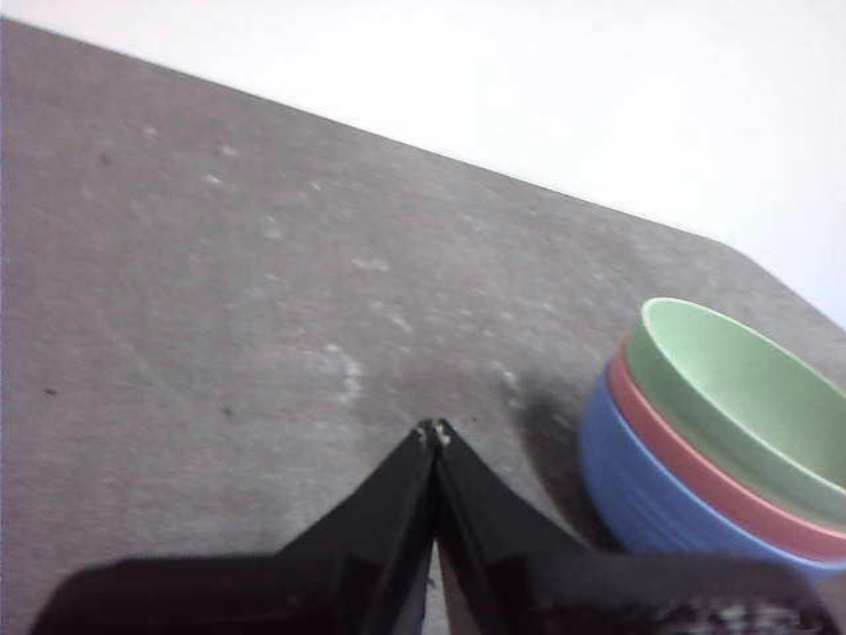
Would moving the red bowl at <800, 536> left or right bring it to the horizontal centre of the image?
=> left
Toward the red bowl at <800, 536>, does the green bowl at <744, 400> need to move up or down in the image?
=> down
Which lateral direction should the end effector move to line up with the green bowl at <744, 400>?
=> right
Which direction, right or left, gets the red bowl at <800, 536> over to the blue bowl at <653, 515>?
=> left
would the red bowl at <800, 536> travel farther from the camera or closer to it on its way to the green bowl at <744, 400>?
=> farther
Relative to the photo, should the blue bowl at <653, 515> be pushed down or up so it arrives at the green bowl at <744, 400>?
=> up
